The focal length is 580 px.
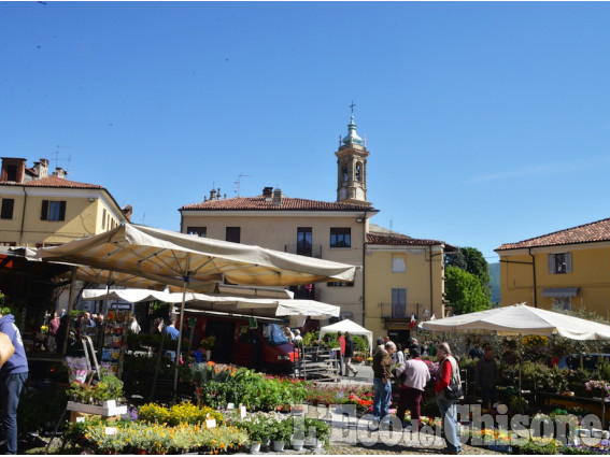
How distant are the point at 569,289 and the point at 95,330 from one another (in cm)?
2688

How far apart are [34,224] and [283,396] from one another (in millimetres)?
30722

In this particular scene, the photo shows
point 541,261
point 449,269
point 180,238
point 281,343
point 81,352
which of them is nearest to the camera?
point 180,238

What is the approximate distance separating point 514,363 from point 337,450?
5.37 m

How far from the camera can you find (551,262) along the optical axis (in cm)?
3532

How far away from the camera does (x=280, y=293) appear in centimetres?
1713

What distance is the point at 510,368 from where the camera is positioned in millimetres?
11937

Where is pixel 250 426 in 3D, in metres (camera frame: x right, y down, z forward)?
(-0.70, 2.51, 7.40)

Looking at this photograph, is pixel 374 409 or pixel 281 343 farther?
pixel 281 343

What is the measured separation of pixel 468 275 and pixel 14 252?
59.2 meters

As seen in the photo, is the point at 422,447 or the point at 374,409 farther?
the point at 374,409

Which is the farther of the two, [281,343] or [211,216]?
[211,216]

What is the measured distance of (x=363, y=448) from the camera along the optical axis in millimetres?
7830

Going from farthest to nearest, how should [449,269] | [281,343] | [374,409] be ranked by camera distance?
[449,269] → [281,343] → [374,409]

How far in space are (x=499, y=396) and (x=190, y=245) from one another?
7.60m

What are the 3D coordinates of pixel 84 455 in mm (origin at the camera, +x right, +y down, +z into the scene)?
(-2314, 2383, 6121)

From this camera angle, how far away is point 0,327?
18.4ft

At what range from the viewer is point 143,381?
9.38 metres

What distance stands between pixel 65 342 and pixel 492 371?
8.42 metres

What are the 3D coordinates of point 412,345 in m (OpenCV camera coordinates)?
(4.35, 4.74, 23.57)

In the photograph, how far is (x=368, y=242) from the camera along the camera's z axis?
3999 cm

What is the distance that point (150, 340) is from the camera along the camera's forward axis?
14.5 metres

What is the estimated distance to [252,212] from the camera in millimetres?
40757
